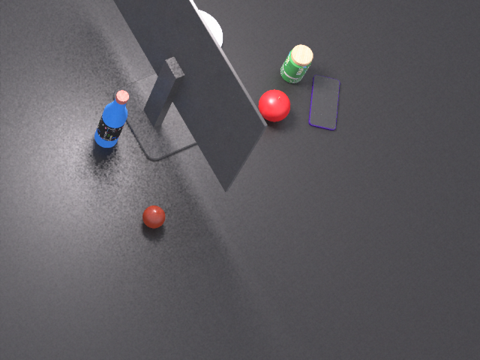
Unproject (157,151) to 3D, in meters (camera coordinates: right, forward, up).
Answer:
(-0.212, 3.871, 0.072)

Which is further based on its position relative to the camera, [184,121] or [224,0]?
[224,0]

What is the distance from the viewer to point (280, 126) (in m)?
4.01

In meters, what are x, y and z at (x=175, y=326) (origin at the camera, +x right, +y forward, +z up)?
(-0.156, 3.699, -0.358)

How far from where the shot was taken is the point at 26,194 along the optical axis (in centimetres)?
374.2

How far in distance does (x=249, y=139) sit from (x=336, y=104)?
622mm

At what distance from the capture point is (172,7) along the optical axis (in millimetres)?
3586

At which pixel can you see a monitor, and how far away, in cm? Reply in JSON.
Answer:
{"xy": [188, 90], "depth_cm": 368.9}

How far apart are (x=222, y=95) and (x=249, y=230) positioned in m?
0.46

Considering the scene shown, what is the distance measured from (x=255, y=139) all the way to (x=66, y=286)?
606 millimetres

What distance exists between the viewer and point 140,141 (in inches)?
152.41

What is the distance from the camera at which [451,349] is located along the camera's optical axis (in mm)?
3864

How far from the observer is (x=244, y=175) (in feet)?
12.86

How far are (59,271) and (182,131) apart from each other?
0.51 m

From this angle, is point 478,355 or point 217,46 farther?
point 478,355

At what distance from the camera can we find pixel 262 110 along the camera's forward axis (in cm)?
395.7

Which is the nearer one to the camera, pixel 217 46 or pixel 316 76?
pixel 217 46

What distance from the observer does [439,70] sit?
4210mm

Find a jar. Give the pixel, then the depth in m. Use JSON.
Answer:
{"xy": [296, 64], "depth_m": 3.981}
